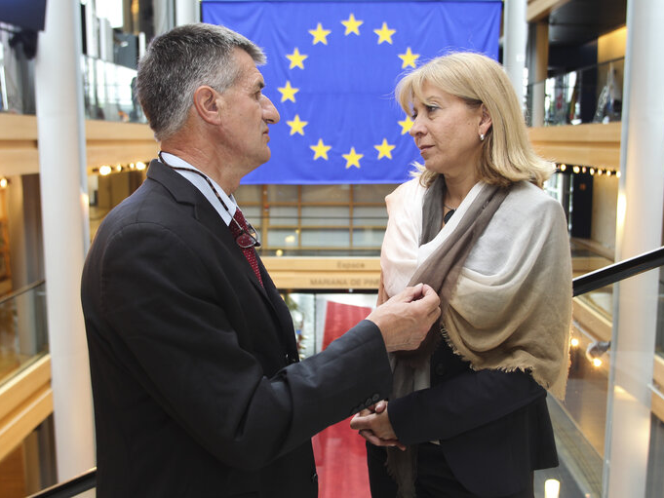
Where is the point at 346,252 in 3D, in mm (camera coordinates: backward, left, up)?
(-13912, -292, -78)

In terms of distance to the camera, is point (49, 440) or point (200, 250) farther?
point (49, 440)

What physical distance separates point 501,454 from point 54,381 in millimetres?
6664

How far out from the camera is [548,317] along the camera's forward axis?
1.57m

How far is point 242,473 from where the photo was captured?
4.17 feet

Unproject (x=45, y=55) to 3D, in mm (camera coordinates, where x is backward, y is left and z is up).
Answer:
(-6464, 2647, 1792)

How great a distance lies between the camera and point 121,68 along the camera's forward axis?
9525 mm

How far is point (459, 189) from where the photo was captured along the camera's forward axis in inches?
72.1

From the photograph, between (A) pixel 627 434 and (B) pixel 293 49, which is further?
(B) pixel 293 49

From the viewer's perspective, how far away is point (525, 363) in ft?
5.15

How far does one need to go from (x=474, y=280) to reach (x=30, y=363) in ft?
21.8

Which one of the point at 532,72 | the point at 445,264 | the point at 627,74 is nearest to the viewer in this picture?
the point at 445,264

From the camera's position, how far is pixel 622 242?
21.6ft

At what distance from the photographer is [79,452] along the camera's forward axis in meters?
7.34

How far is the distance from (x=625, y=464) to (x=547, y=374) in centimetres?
427

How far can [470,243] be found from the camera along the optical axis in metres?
1.62

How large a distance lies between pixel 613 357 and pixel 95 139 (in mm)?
6308

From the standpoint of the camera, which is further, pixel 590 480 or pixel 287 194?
pixel 287 194

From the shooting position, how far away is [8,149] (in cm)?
653

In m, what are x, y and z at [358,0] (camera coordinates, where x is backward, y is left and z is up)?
(-8.85, -0.33, 3.16)

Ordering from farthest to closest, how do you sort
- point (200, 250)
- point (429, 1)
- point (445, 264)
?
1. point (429, 1)
2. point (445, 264)
3. point (200, 250)

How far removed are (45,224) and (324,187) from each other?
29.3 feet

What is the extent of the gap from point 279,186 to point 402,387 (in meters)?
14.0
